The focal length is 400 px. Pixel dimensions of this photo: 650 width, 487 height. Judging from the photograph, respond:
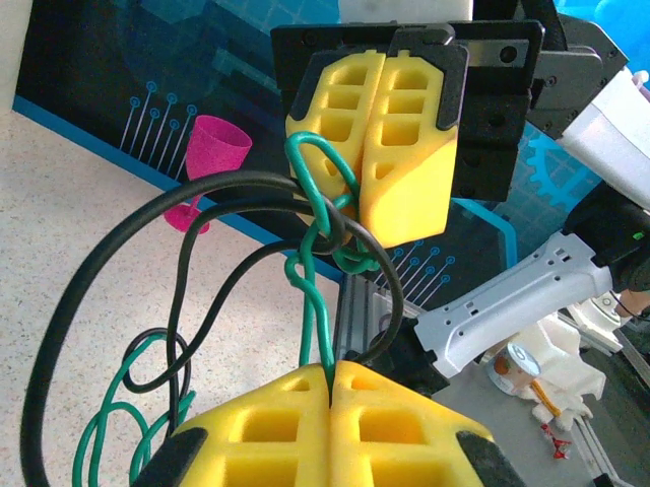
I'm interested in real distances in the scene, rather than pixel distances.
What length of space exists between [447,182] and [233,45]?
23.58 inches

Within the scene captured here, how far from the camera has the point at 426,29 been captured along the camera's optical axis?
0.132 meters

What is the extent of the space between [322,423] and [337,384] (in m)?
0.014

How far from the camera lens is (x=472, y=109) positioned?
0.501ft

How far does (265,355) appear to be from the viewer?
51.1cm

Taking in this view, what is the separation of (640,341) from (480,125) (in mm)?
3913

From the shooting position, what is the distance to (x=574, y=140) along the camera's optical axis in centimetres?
27.2

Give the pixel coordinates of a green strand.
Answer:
[313, 304]

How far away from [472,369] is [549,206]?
327mm

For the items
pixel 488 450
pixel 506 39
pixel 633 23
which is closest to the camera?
pixel 488 450

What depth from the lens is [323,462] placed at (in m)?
0.057

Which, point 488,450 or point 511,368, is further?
point 511,368

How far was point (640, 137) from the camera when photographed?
0.942ft

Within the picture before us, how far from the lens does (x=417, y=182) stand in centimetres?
10.3

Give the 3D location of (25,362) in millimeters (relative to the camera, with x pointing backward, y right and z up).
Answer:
(-360, -276, -110)

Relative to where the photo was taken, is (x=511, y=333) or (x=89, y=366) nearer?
(x=89, y=366)

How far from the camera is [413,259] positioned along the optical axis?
75.3cm

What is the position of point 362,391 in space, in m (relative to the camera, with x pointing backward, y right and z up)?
(-0.077, 0.007, -0.029)
